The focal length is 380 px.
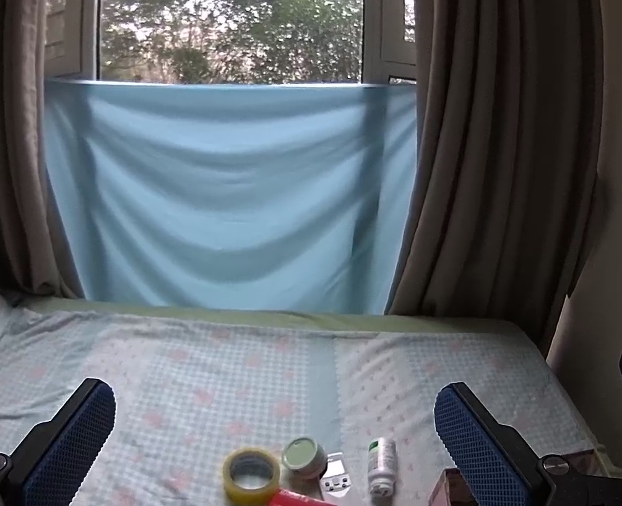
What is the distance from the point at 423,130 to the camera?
36.68 inches

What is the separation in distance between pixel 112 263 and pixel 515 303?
1367 millimetres

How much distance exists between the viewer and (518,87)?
0.841m

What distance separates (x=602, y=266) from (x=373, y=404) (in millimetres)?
768

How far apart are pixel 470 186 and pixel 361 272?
47.8cm

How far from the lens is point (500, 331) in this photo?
995 mm

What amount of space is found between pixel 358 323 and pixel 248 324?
11.49 inches

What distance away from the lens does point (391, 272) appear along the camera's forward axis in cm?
120.0

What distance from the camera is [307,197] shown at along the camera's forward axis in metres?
1.158

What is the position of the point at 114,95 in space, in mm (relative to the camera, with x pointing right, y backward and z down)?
(-601, -1010, -507)

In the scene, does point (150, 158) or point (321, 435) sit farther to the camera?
point (150, 158)

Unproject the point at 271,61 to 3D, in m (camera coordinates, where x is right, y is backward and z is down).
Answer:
(-0.109, -1.048, -0.581)

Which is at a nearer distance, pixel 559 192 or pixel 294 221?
pixel 559 192

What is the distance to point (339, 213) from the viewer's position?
3.881ft

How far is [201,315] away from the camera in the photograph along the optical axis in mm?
988

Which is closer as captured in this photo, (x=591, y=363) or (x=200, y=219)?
(x=591, y=363)

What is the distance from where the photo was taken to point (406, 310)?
1.108 m
